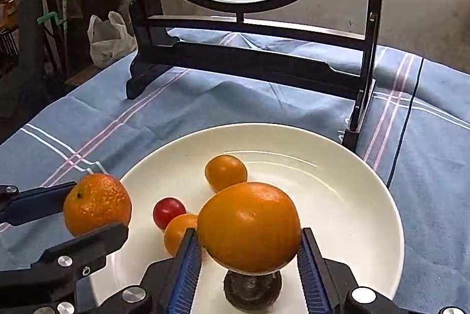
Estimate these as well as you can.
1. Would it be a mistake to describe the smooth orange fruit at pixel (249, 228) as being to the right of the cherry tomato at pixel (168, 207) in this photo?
no
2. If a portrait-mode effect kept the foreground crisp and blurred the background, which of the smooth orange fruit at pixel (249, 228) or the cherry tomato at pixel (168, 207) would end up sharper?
the smooth orange fruit
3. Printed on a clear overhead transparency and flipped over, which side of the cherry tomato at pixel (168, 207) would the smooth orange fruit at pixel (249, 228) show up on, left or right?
left
